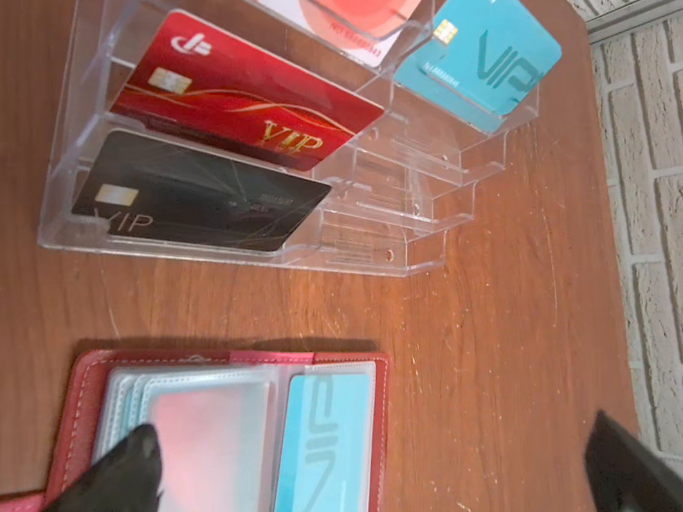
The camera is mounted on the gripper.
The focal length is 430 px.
If the black VIP card seen at (170, 192) and the teal credit card seen at (487, 56) traded places, would the teal credit card seen at (487, 56) end up to the right or left of the black VIP card seen at (170, 192)? Answer: left
To line the teal credit card seen at (487, 56) up vertically with the black VIP card seen at (170, 192) in the picture, must the teal credit card seen at (487, 56) slide to the right? Answer: no
If a loop walks image rows from top to bottom, which of the teal credit card seen at (487, 56) or the black VIP card seen at (170, 192) does it hit first? Answer: the teal credit card
